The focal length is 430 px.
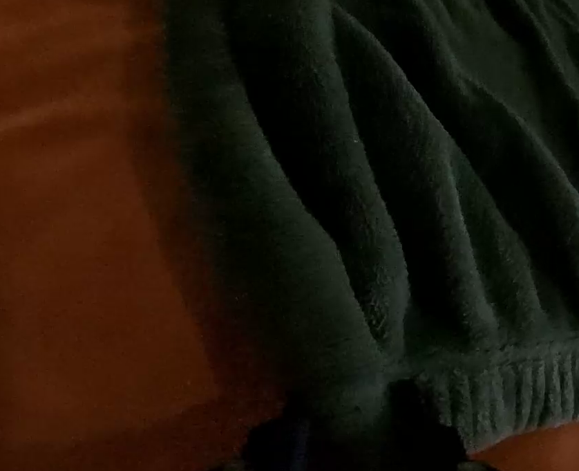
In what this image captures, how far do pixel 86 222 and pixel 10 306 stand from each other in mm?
40

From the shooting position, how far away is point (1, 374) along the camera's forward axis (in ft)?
0.371

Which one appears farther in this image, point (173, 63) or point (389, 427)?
point (173, 63)

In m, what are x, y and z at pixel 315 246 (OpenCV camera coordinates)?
(0.008, 0.003, 0.130)

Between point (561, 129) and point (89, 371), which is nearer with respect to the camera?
point (89, 371)

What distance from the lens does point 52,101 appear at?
0.462 feet

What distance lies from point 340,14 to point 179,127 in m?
0.081

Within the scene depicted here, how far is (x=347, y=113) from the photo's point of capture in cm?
14.5

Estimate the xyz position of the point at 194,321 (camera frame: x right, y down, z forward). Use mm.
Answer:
(-30, 26, 129)

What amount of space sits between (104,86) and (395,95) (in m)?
0.111

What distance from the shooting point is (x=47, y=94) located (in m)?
0.141

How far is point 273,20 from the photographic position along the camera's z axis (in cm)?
14.8

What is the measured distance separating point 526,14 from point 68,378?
0.883ft

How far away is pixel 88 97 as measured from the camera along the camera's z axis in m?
0.143

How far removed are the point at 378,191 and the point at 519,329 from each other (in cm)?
7.2

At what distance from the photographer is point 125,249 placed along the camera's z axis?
132mm

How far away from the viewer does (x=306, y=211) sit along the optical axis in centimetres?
13.6

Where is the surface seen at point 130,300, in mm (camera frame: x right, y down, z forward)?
(-51, 20, 128)

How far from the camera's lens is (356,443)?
110mm

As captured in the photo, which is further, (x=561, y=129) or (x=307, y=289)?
(x=561, y=129)

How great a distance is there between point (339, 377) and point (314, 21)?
12.7 centimetres
